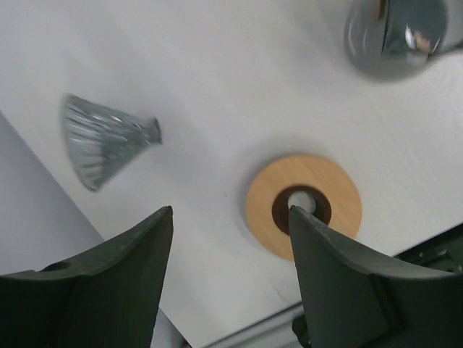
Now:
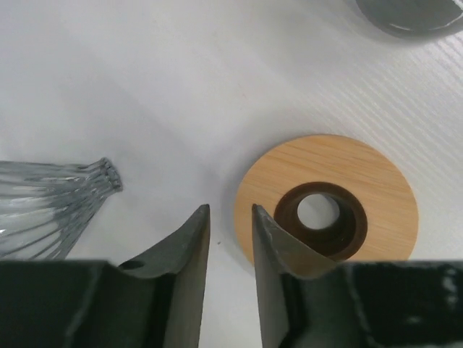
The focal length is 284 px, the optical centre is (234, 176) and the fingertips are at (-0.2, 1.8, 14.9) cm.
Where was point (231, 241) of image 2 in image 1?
[235, 203]
